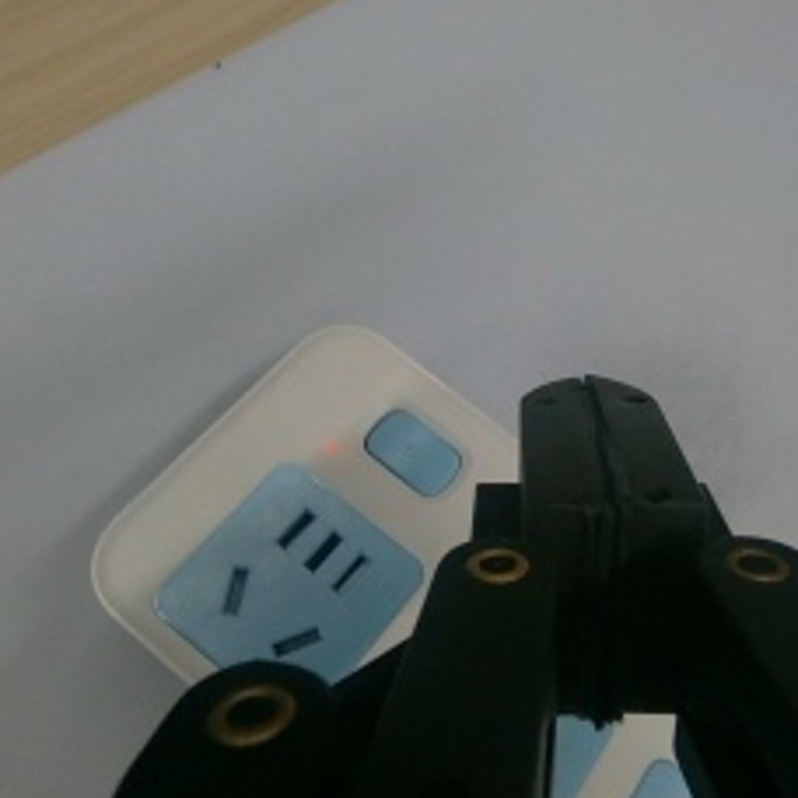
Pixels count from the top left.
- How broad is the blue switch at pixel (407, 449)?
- 0.5 inches.
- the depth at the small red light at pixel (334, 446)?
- 5.7 inches.
